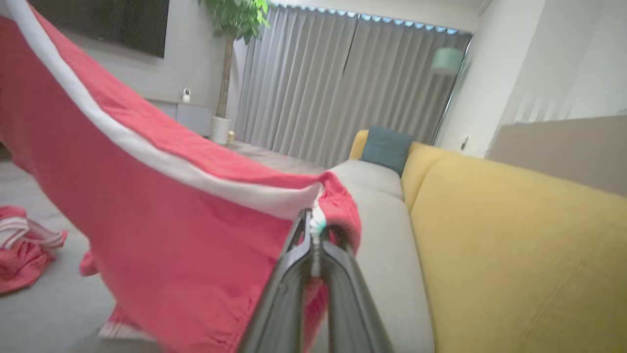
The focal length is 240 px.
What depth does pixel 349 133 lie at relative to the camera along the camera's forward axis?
138.45 inches

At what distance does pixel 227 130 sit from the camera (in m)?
3.321

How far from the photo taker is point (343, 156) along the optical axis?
3609 millimetres

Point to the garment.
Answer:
[24,259]

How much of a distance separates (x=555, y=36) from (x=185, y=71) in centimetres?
324.8

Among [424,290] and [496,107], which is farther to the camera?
[496,107]

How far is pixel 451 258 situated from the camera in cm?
58.6

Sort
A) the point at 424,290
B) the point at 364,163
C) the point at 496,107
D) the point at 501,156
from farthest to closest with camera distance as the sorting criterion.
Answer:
the point at 364,163 > the point at 496,107 > the point at 501,156 > the point at 424,290

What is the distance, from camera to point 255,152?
3472mm

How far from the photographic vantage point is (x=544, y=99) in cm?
126.4

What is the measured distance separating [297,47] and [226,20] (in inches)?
41.71

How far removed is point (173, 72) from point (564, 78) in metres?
3.303

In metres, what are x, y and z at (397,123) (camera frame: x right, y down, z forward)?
(1.158, -1.000, 3.311)

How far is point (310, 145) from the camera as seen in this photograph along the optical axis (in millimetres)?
3719

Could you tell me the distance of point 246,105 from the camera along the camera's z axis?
3897mm

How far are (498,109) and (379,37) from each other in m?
2.359

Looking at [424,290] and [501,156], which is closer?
[424,290]

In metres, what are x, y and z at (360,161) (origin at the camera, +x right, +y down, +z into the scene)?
(0.497, -0.374, 2.585)
